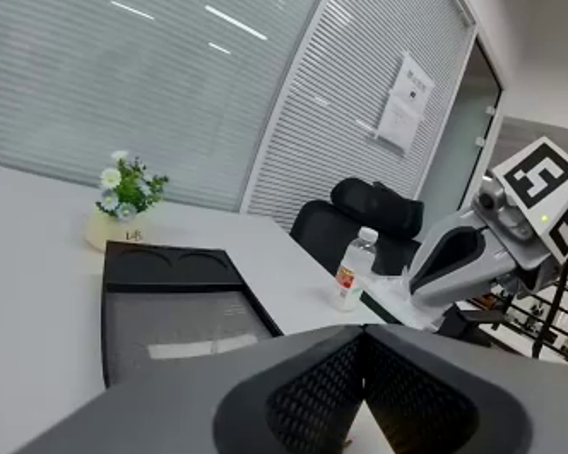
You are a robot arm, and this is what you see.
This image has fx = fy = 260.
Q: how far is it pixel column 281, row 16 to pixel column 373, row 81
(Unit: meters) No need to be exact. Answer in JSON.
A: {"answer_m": 0.53}
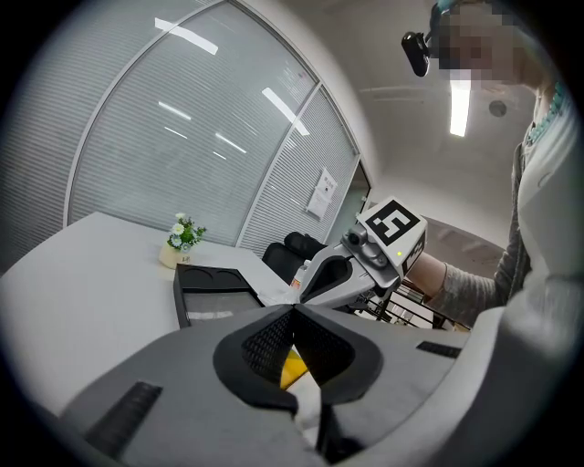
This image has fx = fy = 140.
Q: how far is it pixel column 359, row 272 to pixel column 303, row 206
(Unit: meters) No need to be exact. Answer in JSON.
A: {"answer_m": 1.19}
